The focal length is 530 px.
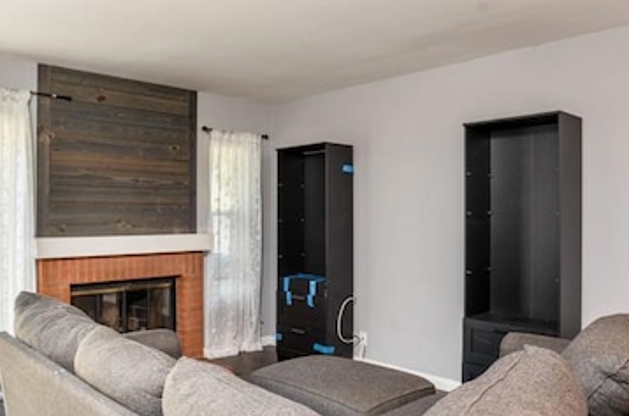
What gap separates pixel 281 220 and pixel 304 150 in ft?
2.29

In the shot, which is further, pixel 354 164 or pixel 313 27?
pixel 354 164

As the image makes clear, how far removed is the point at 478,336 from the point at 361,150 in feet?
6.05

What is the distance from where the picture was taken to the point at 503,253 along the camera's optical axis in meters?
3.83

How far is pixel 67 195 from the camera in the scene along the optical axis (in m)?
3.94

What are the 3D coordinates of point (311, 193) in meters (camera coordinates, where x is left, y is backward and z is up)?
(0.04, -4.99, 0.13)

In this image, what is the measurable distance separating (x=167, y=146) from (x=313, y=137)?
4.41 feet

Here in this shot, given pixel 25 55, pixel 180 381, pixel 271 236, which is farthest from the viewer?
pixel 271 236

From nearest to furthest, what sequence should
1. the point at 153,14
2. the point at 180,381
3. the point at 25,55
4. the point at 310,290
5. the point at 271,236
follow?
the point at 180,381
the point at 153,14
the point at 25,55
the point at 310,290
the point at 271,236

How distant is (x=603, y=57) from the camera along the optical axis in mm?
3374

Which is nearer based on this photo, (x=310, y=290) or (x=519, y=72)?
(x=519, y=72)

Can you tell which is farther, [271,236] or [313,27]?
[271,236]

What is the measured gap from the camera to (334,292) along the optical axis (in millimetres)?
4415

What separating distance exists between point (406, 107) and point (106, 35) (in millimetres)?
2301

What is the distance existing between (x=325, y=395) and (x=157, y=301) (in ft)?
8.22

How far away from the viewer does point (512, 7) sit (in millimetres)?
2944

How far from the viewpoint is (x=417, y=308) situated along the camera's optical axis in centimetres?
420

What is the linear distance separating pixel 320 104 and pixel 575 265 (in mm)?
2549

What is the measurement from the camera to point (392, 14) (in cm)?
299

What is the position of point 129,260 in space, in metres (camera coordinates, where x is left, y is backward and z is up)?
(1.51, -4.20, -0.43)

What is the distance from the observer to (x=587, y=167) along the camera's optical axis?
3.42 meters

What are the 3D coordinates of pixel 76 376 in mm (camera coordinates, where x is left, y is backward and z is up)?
(853, -1828, -603)

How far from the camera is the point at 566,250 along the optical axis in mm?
3287
